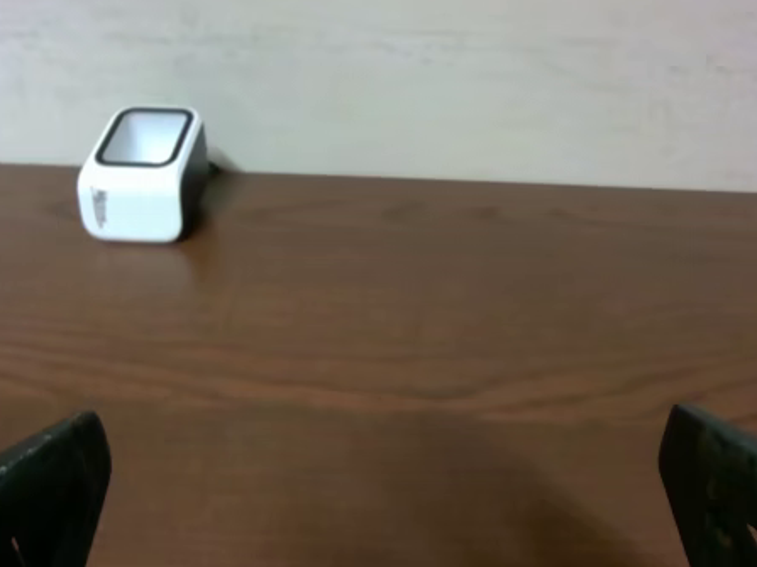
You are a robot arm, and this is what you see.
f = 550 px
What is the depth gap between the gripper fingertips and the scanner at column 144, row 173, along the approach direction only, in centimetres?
36.0 centimetres
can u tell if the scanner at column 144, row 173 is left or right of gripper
left
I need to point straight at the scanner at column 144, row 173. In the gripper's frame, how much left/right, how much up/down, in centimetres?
left 19.0 centimetres / down 4.9 centimetres
